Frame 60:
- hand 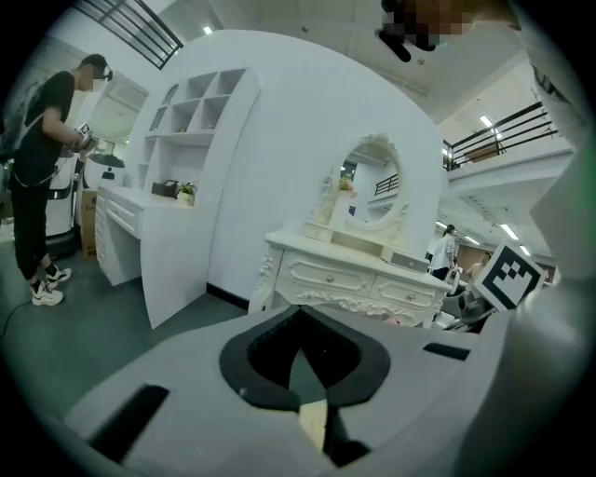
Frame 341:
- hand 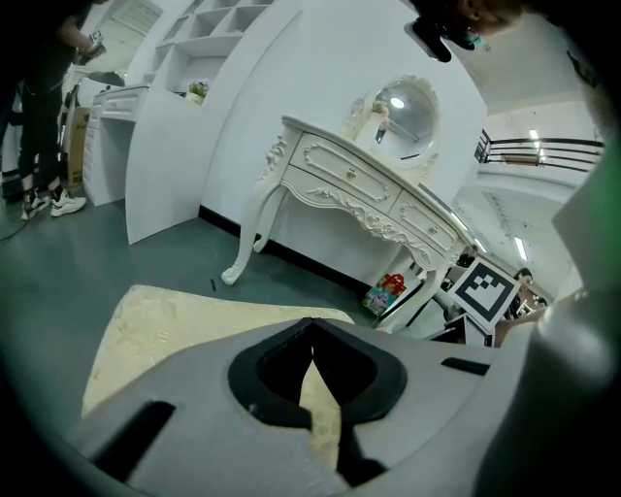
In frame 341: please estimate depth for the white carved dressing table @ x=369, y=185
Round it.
around 46 cm
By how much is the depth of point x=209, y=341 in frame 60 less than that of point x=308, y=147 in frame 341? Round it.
36 cm
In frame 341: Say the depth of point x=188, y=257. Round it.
around 65 cm
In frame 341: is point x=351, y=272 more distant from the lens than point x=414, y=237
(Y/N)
Y
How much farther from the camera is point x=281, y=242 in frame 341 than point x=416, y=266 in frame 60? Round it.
44 cm
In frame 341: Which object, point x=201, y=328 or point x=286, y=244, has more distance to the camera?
point x=286, y=244
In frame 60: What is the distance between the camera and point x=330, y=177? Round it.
around 86 cm
